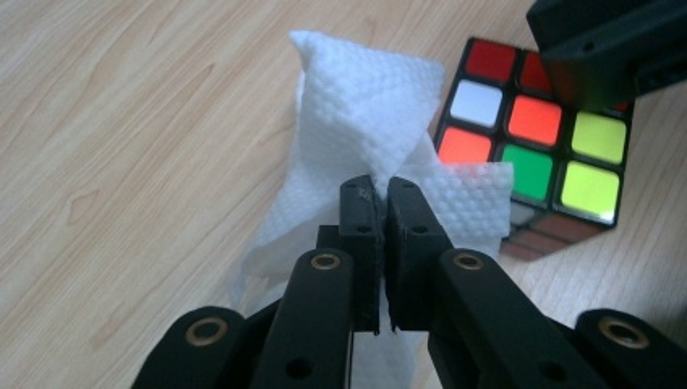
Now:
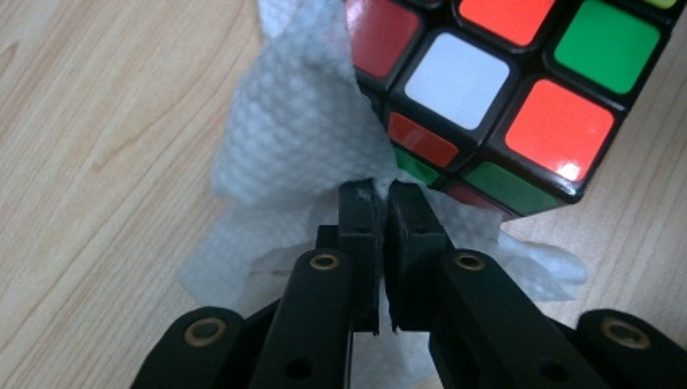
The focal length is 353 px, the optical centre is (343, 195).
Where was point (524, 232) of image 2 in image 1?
hidden
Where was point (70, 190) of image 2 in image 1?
[241, 157]
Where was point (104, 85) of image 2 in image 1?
[269, 92]
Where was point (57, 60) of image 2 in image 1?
[239, 75]
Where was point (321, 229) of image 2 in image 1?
on the gripper
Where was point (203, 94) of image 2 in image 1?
hidden
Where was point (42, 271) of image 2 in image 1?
[217, 208]
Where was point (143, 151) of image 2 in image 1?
[293, 136]
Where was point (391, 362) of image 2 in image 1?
moved
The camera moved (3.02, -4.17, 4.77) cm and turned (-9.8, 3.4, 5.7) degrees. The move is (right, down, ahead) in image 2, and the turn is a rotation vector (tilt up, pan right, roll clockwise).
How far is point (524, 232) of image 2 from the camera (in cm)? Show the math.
Match in image 1: hidden, so can't triangulate
Depth by eye ≈ 11.0 cm
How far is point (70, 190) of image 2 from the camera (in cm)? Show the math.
Match in image 1: (241, 157)
Lens distortion: small
With the camera's turn undone = (241, 157) rotated by (9.8, -3.4, -5.7) degrees = (208, 105)
Parallax in x = 208 - 70 = 138 px
Pixels from centre = 208 - 343 = -135 px
Depth = (focal length * move right - pixels from centre * move ahead) / parallax = (353 * 3.02 - (-135) * 4.77) / 138 = (1066.06 - (-643.95)) / 138 = 1710.01 / 138 = 12.4 cm
